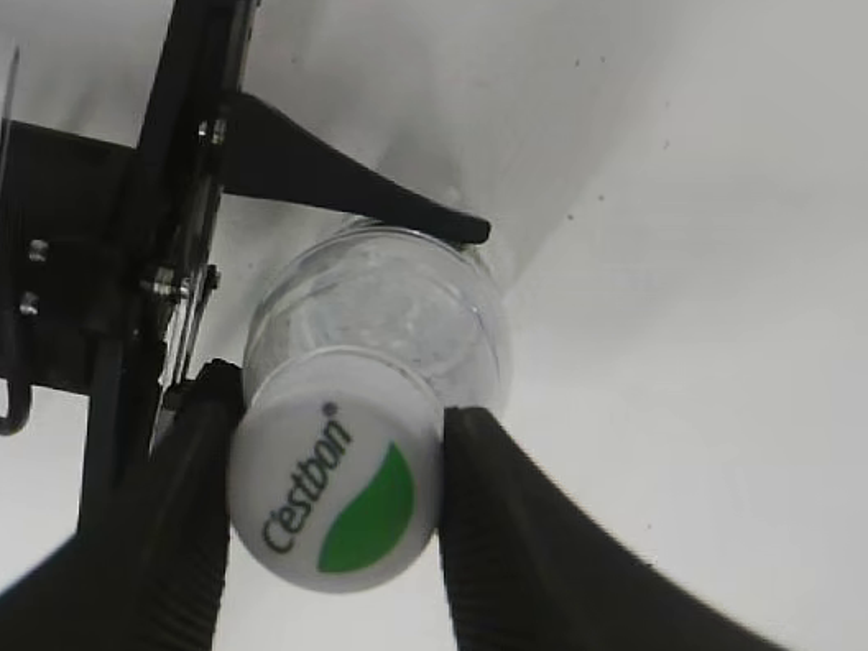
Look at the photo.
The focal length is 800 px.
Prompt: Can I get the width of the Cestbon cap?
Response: Around 0.029 m

